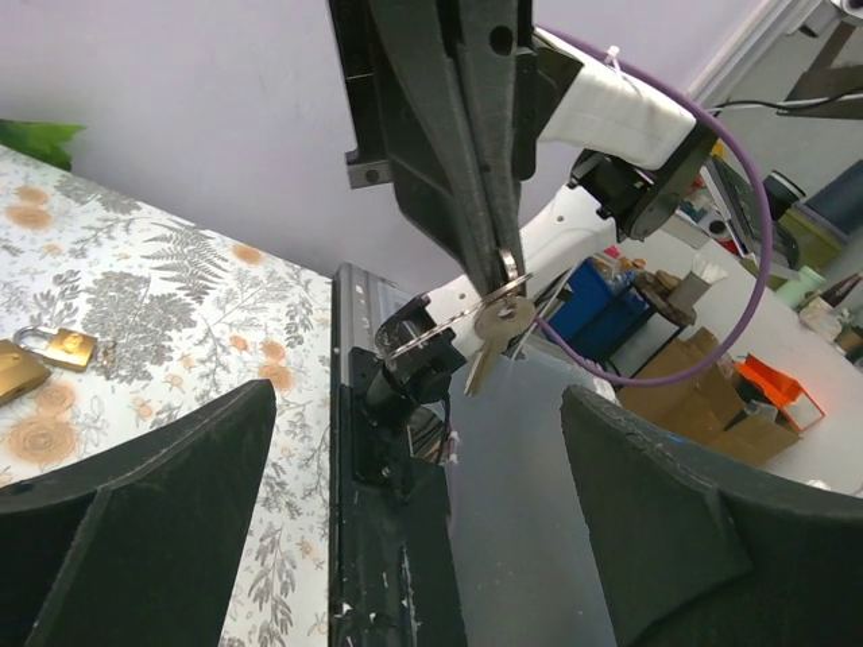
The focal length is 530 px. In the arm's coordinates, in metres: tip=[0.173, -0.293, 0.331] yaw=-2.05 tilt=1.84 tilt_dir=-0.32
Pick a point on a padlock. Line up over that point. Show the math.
Padlock: pixel (70, 349)
Spot straight below the gripper: below the image
Offset right in the image ≈ -0.180 m
Offset up in the image ≈ 0.247 m
Image right, in the arm's axes = (cos(yaw), sin(yaw)) = (cos(-2.05), sin(-2.05)) = (-0.461, -0.887)
Image up, in the arm's axes = (-sin(yaw), cos(yaw)) = (0.887, -0.461)
Move = offset right × image right + offset up × image up = -0.180 × (-0.461, -0.887) + 0.247 × (0.887, -0.461) = (0.302, 0.046) m
Target = tip + move = (0.173, -0.293) + (0.302, 0.046) = (0.475, -0.247) m
Distance to move = √(0.302² + 0.046²) = 0.305 m
Lined up before the move (within 0.02 m)? 0.305 ≥ 0.02, so no
